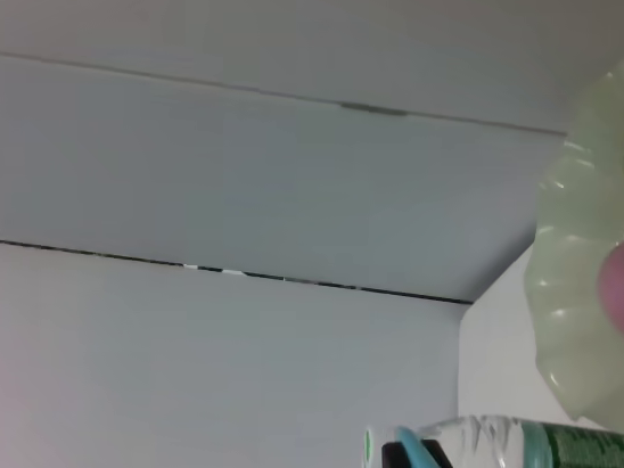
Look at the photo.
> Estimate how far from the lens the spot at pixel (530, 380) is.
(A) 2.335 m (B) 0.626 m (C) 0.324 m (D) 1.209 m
(B) 0.626 m
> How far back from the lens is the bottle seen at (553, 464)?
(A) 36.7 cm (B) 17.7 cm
(A) 36.7 cm
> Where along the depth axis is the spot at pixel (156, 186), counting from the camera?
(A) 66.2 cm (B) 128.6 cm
(A) 66.2 cm
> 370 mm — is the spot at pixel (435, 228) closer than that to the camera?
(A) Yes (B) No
(B) No
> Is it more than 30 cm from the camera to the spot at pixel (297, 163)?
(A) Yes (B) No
(A) Yes
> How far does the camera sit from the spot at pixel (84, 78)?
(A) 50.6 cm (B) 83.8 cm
(A) 50.6 cm
